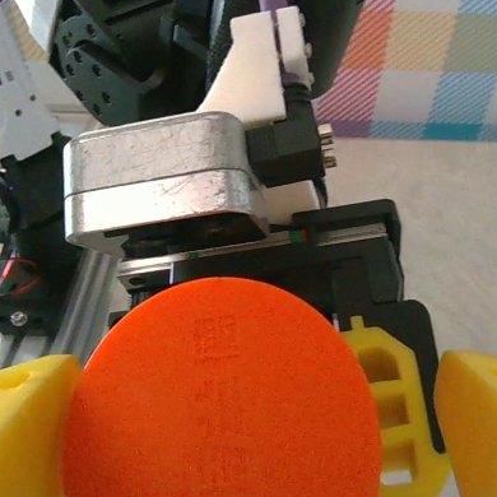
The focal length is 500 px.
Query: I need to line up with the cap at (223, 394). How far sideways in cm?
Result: Left 0.5 centimetres.
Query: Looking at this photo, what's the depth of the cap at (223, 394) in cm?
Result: 8.0 centimetres.
